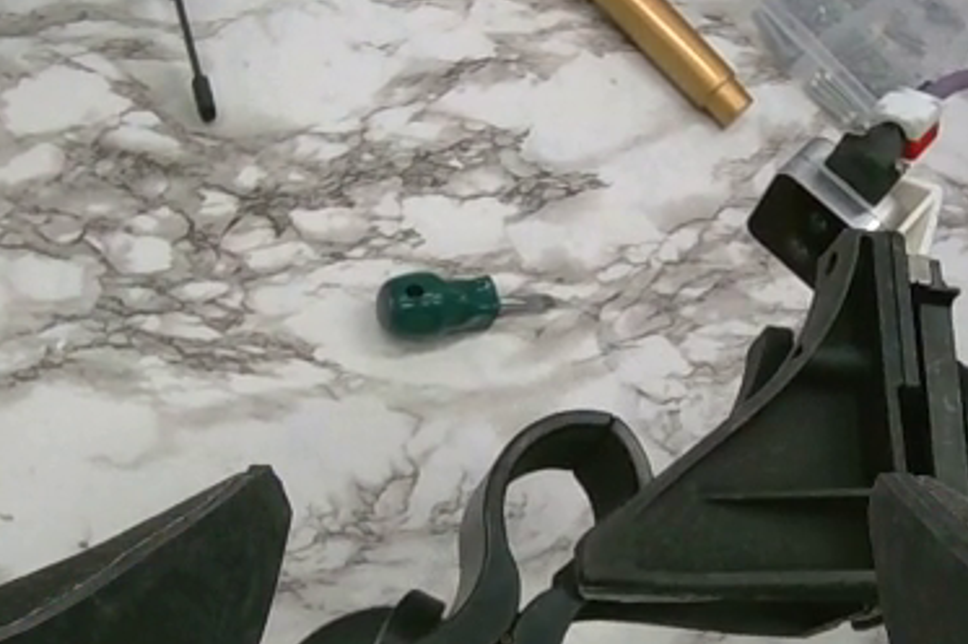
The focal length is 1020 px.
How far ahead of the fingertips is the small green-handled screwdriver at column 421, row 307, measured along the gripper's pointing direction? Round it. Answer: 26cm
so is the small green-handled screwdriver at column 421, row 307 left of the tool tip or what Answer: yep
